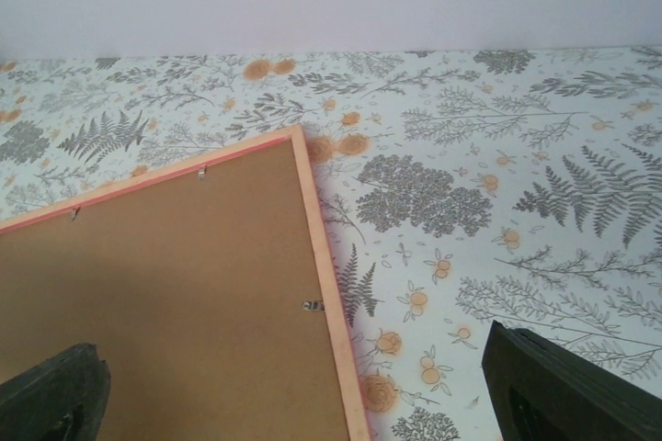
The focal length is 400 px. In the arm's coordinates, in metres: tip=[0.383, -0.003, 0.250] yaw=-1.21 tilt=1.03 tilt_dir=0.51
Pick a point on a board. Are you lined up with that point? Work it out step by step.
Board: at (166, 268)
Where the gripper would land if it went straight down: (378, 439)
Offset right in the picture ≈ -0.200 m
Offset up in the picture ≈ 0.161 m
Picture right, in the arm's axes = (cos(yaw), sin(yaw)) = (cos(-1.21), sin(-1.21)) = (0.353, -0.936)
Picture up, in the arm's axes = (-sin(yaw), cos(yaw)) = (0.936, 0.353)
Move = offset right × picture right + offset up × picture up = -0.200 × (0.353, -0.936) + 0.161 × (0.936, 0.353) = (0.080, 0.244) m
Target = tip + move = (0.383, -0.003) + (0.080, 0.244) = (0.463, 0.241) m
Distance to move = √(0.080² + 0.244²) = 0.257 m
Lined up (within 0.02 m)? 0.257 ≥ 0.02, so no
